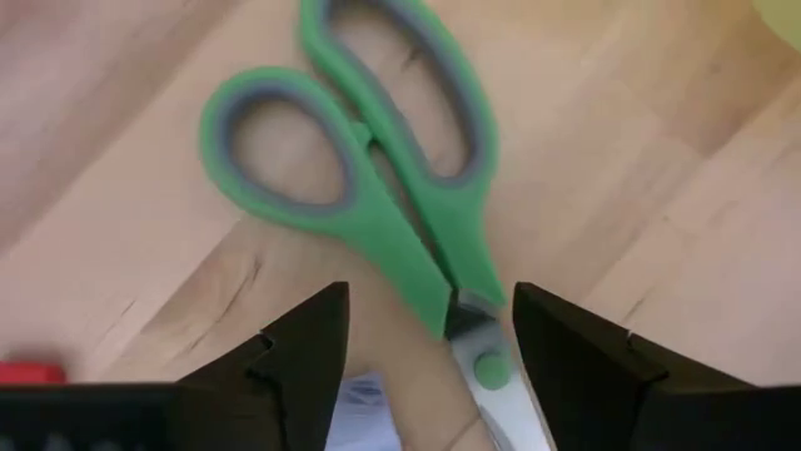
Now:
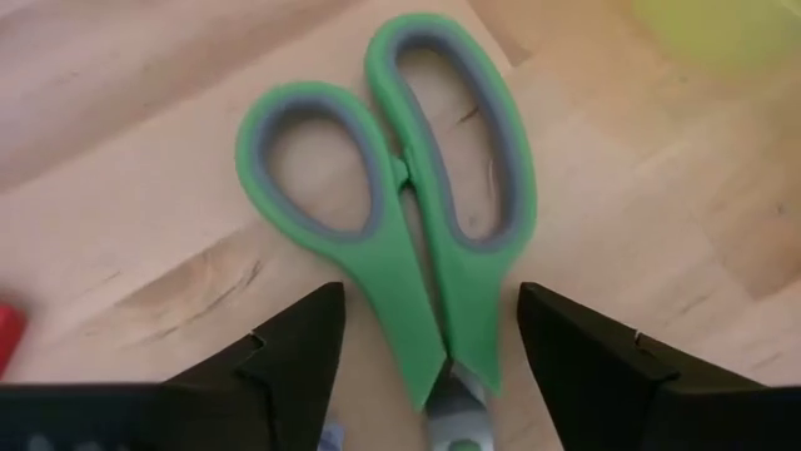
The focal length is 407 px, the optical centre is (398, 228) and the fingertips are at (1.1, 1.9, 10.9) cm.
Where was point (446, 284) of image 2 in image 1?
[433, 224]
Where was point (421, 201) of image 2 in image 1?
[389, 153]
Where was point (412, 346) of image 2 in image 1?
[415, 286]
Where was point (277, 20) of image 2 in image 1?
[195, 13]
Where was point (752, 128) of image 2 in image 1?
out of view
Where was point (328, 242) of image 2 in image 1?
[314, 217]
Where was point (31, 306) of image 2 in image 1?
[65, 356]
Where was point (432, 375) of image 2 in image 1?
[443, 309]
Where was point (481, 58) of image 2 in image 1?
out of view
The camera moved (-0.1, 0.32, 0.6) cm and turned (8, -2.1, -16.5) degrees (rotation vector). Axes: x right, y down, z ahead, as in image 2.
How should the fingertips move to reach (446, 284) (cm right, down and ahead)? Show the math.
In image 1: (433, 224)
Lens distortion: small
Corrected for the turn = (433, 224) rotated by (-8, 2.1, 16.5) degrees = (440, 293)
Parallax in y = 293 − 284 = 9 px, too small to triangulate
Depth ≈ 10.3 cm
Right of the camera = (x − centre x) × depth / focal length = (446 − 398) × 10.3 / 407 = 1.2 cm
Down from the camera = (y − centre y) × depth / focal length = (284 − 228) × 10.3 / 407 = 1.4 cm
From the fingertips = (right, down, depth) − fingertips = (1.2, 1.4, 10.3) − (1.1, 1.9, 10.9) = (0.1, -0.5, -0.6) cm
If I closed now, would that point be between the fingertips? yes
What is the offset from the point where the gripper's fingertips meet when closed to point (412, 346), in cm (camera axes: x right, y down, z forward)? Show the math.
In image 1: (415, 286)
Lens distortion: small
Corrected for the turn = (415, 286) rotated by (-8, 2.1, 16.5) degrees = (404, 350)
Parallax in x = 404 − 412 = -8 px, too small to triangulate
Depth ≈ 10.2 cm
Right of the camera = (x − centre x) × depth / focal length = (412 − 398) × 10.2 / 407 = 0.4 cm
Down from the camera = (y − centre y) × depth / focal length = (346 − 228) × 10.2 / 407 = 3.0 cm
From the fingertips = (right, down, depth) − fingertips = (0.4, 3.0, 10.2) − (1.1, 1.9, 10.9) = (-0.7, 1.1, -0.7) cm
If I closed now, would that point be between the fingertips? yes
